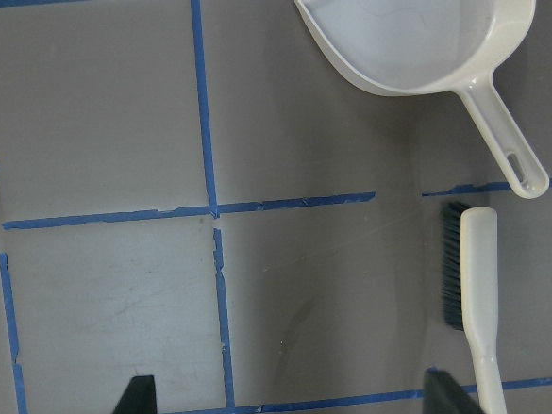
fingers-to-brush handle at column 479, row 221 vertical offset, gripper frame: 3.1 centimeters up
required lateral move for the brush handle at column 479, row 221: Right
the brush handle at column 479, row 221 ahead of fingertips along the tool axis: 30.4 centimeters
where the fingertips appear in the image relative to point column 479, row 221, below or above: Below
